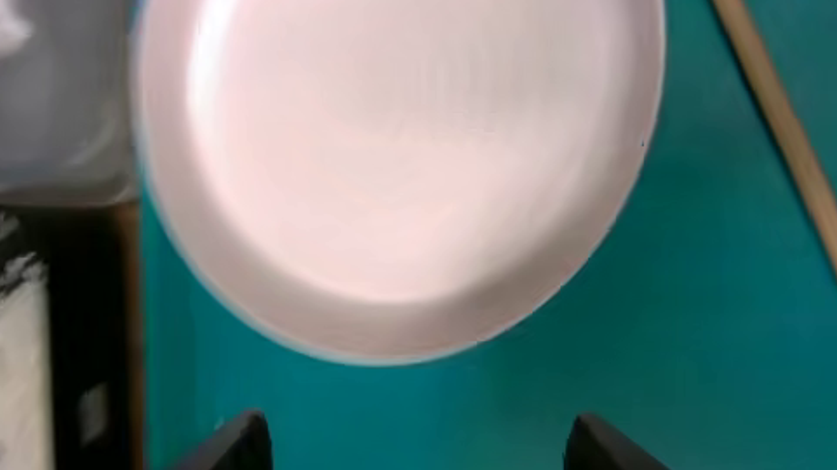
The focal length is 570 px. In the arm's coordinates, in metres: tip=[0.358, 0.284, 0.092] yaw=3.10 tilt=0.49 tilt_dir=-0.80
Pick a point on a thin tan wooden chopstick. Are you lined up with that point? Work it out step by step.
Thin tan wooden chopstick: at (822, 202)
Where the gripper would land: (523, 314)
Error right in the picture ≈ 0.082 m
Error up in the picture ≈ 0.038 m
Picture right, in the arm's axes = (cos(yaw), sin(yaw)) = (cos(3.10), sin(3.10)) = (-0.999, 0.042)
Picture up, in the arm's axes = (-sin(yaw), cos(yaw)) = (-0.042, -0.999)
Move = error right · picture right + error up · picture up = 0.082 · (-0.999, 0.042) + 0.038 · (-0.042, -0.999) = (-0.084, -0.035) m
New position = tip + move = (0.358, 0.284) + (-0.084, -0.035) = (0.274, 0.249) m
Length of the move = √((-0.084)² + (-0.035)²) = 0.091 m
Lined up (within 0.02 m)? 0.091 ≥ 0.02, so no
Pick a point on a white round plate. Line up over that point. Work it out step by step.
White round plate: at (399, 72)
Where the gripper would land: (523, 314)
Error right in the picture ≈ -0.048 m
Error up in the picture ≈ 0.082 m
Picture right, in the arm's axes = (cos(yaw), sin(yaw)) = (cos(3.10), sin(3.10)) = (-0.999, 0.042)
Picture up, in the arm's axes = (-sin(yaw), cos(yaw)) = (-0.042, -0.999)
Move = error right · picture right + error up · picture up = -0.048 · (-0.999, 0.042) + 0.082 · (-0.042, -0.999) = (0.045, -0.084) m
New position = tip + move = (0.358, 0.284) + (0.045, -0.084) = (0.403, 0.200) m
Length of the move = √(0.045² + (-0.084)²) = 0.095 m
Already lined up (within 0.02 m)? 0.095 ≥ 0.02, so no
